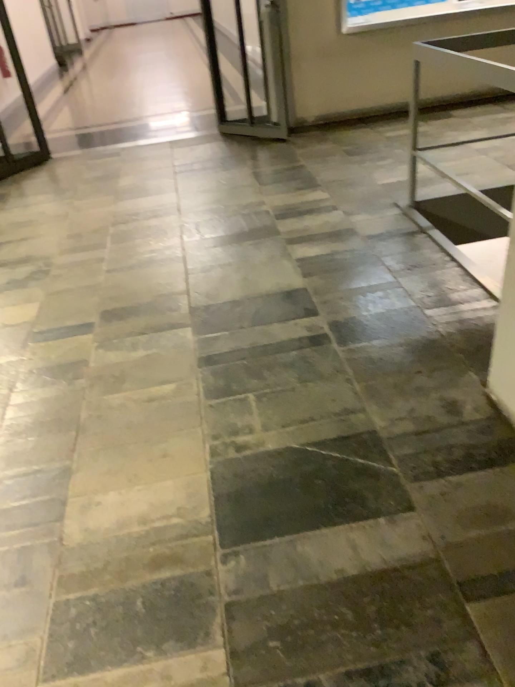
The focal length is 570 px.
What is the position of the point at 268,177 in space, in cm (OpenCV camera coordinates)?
(9, -120, 432)

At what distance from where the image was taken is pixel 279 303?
2.71 metres

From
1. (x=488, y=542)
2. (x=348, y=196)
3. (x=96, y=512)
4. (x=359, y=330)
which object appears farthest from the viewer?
(x=348, y=196)

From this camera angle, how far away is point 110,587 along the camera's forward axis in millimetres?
1541

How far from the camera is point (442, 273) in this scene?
276 cm

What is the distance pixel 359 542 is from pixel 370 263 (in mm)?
1704

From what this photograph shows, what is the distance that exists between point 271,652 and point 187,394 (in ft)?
3.45

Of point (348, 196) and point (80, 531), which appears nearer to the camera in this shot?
point (80, 531)

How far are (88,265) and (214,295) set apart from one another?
93 cm

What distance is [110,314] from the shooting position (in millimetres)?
2807

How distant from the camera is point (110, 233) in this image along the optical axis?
3688 millimetres

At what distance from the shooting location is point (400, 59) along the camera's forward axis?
493cm

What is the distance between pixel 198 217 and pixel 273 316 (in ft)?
4.62

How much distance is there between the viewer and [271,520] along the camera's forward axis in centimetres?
166

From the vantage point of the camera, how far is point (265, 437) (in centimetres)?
196

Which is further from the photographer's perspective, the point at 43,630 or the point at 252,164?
the point at 252,164

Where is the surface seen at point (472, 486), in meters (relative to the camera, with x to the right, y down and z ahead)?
(0.64, 0.44, 1.68)

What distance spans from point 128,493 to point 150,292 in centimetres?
135

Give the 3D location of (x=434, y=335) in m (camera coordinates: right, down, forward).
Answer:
(0.73, 0.00, 2.34)

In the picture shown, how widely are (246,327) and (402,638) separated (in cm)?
149

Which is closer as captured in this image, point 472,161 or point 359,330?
point 359,330

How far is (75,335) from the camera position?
268cm

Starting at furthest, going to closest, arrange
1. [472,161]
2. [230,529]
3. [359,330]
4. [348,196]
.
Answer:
1. [472,161]
2. [348,196]
3. [359,330]
4. [230,529]
